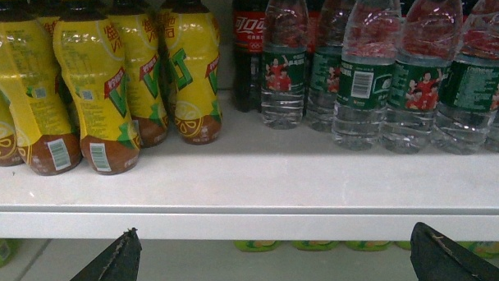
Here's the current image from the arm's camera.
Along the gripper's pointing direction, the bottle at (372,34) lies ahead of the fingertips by 13.0 in.
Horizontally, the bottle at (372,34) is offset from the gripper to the right.
